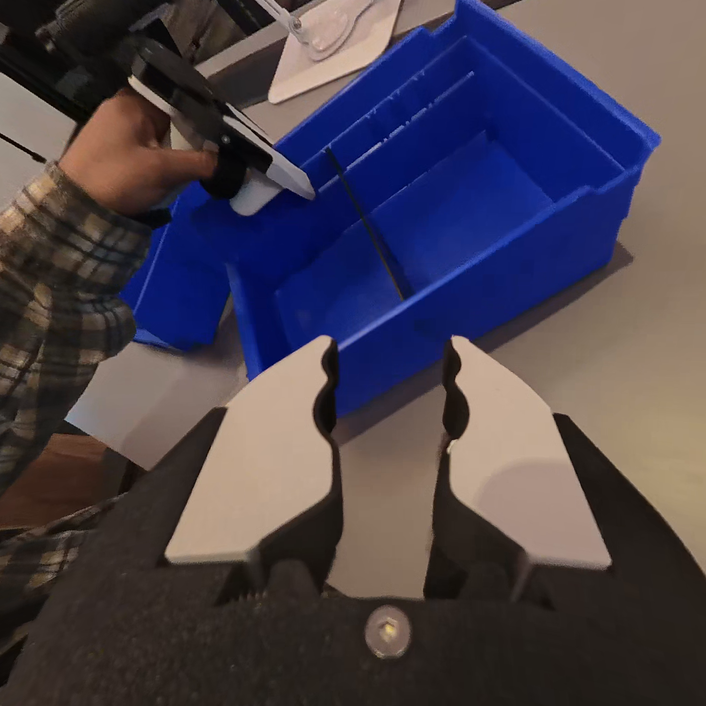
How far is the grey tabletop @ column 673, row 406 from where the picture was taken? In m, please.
That's 0.207m.
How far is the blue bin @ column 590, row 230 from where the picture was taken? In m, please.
That's 0.201m.
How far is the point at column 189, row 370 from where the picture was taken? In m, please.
That's 0.533m.
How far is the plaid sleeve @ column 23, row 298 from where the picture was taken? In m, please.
That's 0.321m.
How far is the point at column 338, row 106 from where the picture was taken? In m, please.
That's 0.315m.
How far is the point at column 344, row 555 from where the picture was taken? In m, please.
That's 0.311m.
